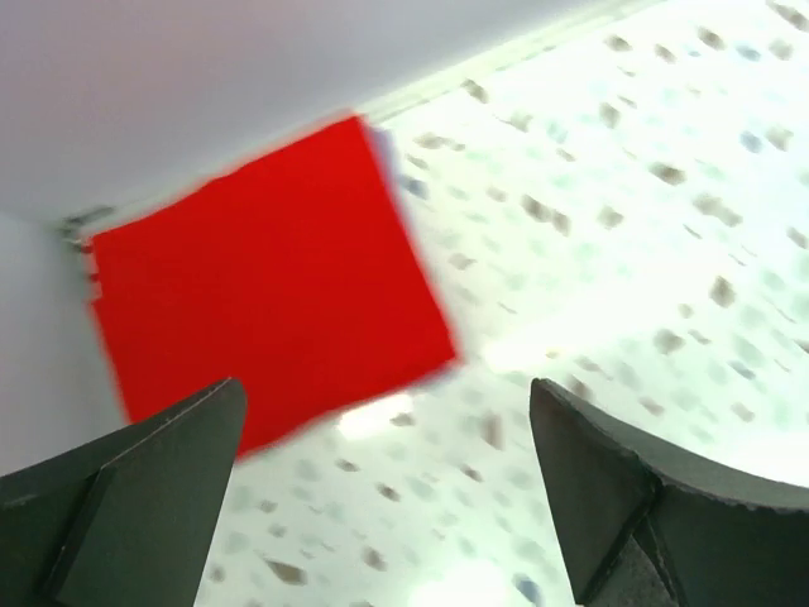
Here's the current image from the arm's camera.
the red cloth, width 0.254 metres.
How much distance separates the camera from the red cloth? 0.389 metres.
